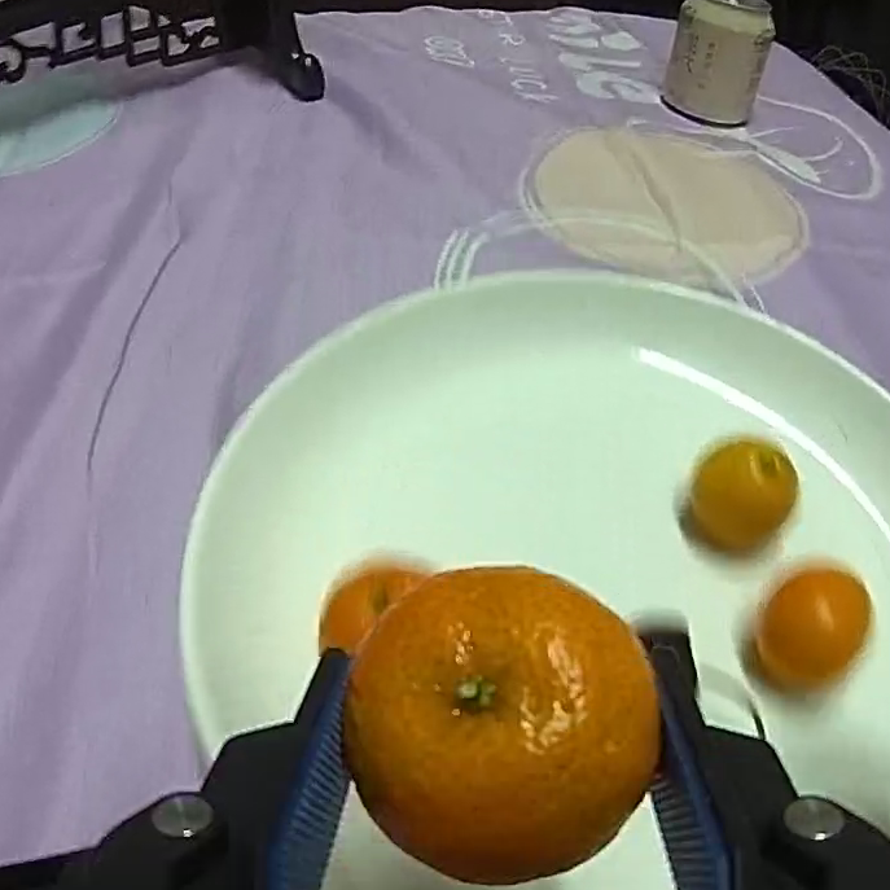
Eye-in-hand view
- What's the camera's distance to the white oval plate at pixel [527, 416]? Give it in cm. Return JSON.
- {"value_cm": 28.1}
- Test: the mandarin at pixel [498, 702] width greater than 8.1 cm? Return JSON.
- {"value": false}
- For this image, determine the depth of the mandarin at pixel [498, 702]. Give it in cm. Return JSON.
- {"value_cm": 9.4}
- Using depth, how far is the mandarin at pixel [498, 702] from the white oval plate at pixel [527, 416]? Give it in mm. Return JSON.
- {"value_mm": 192}
